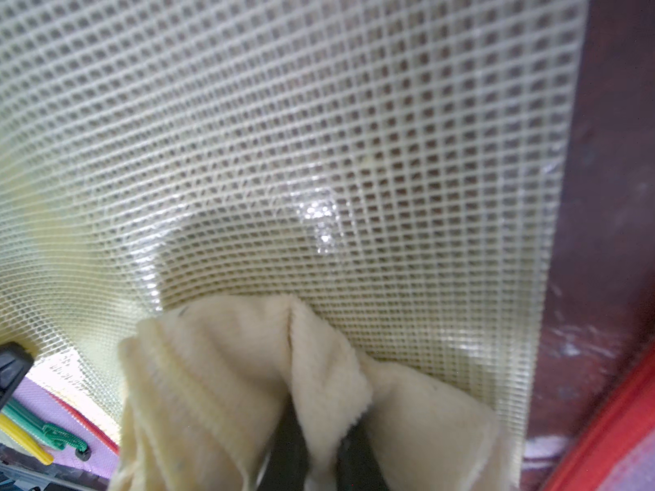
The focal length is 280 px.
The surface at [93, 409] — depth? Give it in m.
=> 0.172 m
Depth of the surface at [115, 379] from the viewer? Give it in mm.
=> 142 mm
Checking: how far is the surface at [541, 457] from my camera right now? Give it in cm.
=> 9.7 cm
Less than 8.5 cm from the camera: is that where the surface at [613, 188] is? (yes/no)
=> yes
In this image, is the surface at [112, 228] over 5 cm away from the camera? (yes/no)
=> yes
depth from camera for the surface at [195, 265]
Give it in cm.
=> 8.4 cm
